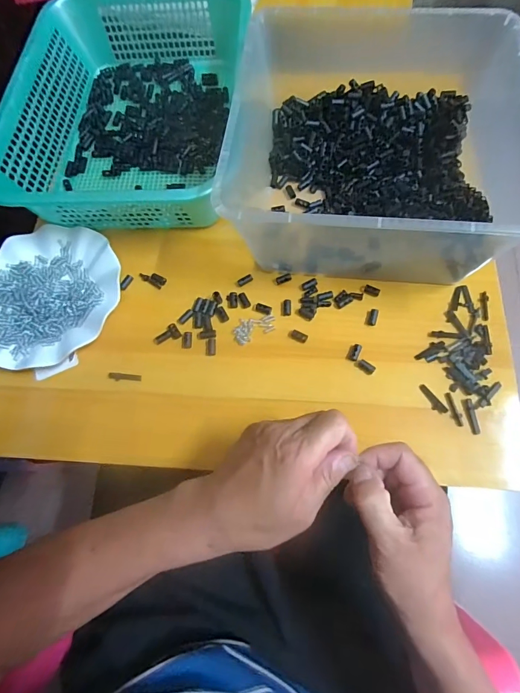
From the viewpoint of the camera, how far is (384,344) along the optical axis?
1.383ft

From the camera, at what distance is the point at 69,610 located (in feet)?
0.978

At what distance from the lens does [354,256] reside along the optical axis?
444 mm

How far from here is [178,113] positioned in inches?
21.46

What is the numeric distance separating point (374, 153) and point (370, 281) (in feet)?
0.581

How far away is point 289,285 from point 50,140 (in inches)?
15.47

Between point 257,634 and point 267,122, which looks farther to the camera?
point 267,122

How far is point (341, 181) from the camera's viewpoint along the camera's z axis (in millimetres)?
483

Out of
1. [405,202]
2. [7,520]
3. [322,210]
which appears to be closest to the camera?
[405,202]

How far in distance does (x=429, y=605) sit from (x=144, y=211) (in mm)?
466

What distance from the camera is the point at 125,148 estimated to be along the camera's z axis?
1.749 feet

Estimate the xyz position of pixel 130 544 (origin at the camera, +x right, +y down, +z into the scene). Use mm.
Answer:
(-94, 143, 297)

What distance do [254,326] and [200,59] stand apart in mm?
468

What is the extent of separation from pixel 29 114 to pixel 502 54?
1.895 feet

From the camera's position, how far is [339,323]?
0.433m

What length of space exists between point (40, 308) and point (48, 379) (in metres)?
0.083

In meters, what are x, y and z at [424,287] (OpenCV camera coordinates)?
(0.196, -0.072, 0.437)

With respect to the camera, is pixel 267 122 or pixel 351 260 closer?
pixel 351 260

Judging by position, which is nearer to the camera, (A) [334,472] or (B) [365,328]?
(A) [334,472]

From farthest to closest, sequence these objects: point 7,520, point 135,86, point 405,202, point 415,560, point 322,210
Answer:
point 7,520 → point 135,86 → point 322,210 → point 405,202 → point 415,560

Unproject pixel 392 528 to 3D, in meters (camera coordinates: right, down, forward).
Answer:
(0.094, 0.126, 0.273)

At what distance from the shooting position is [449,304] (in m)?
0.427

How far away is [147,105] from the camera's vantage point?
560 millimetres
